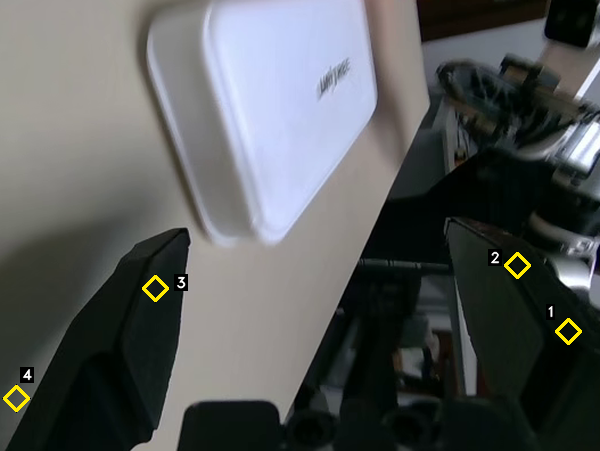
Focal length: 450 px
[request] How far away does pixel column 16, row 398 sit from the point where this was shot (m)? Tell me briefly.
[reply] About 0.095 m from the camera.
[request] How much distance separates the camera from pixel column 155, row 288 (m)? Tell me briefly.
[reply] It's about 0.096 m away.
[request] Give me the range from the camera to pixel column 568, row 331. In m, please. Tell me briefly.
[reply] That's 0.074 m.
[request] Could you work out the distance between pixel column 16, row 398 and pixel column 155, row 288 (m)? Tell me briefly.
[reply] Straight line: 0.039 m.
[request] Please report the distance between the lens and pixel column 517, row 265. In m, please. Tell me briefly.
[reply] I'd say 0.090 m.
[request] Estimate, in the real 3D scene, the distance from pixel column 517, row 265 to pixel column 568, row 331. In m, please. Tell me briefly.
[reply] My estimate is 0.019 m.
